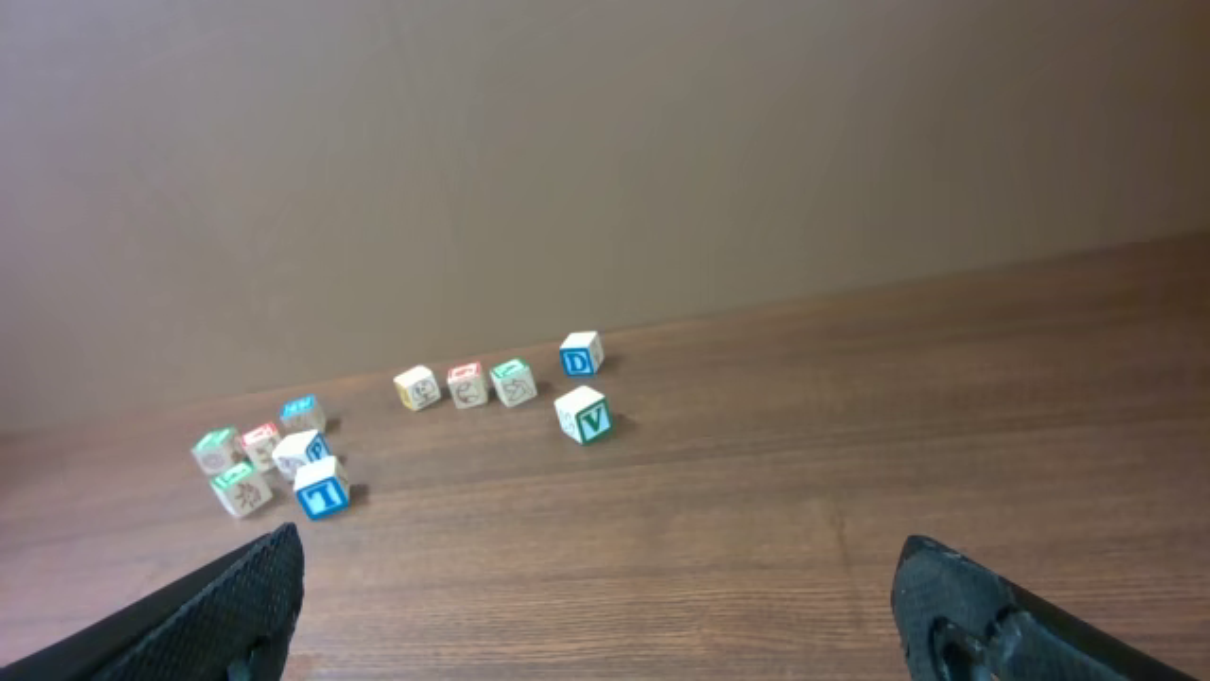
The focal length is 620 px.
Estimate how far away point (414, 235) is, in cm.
61.7
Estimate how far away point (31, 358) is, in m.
0.738
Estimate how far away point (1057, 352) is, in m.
0.398
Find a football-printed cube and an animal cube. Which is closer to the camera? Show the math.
Football-printed cube: at (581, 352), depth ≈ 53.4 cm
Animal cube: at (581, 407), depth ≈ 44.2 cm
Compare the depths: 44.2 < 53.4
Answer: animal cube
